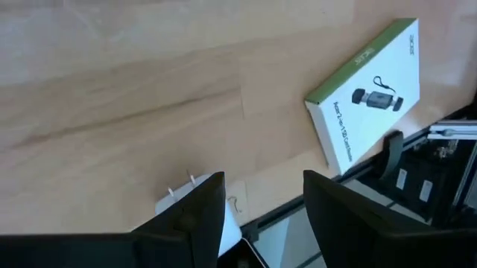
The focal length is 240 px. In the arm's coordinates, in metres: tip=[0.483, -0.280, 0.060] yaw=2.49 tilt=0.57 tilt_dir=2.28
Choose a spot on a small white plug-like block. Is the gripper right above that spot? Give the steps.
Small white plug-like block: at (232, 229)
Going straight down, the gripper lands at: (211, 134)
Gap right in the picture ≈ -0.002 m
Gap up in the picture ≈ -0.055 m
Picture right, in the arm's axes = (cos(yaw), sin(yaw)) = (cos(2.49), sin(2.49)) = (-0.795, 0.606)
Picture up, in the arm's axes = (-sin(yaw), cos(yaw)) = (-0.606, -0.795)
Move = gap right × picture right + gap up × picture up = -0.002 × (-0.795, 0.606) + (-0.055) × (-0.606, -0.795) = (0.035, 0.043) m
Goal = tip + move = (0.483, -0.280) + (0.035, 0.043) = (0.518, -0.237) m
Length of the move = √(0.035² + 0.043²) = 0.055 m
Lined up (within 0.02 m)? 0.055 ≥ 0.02, so no
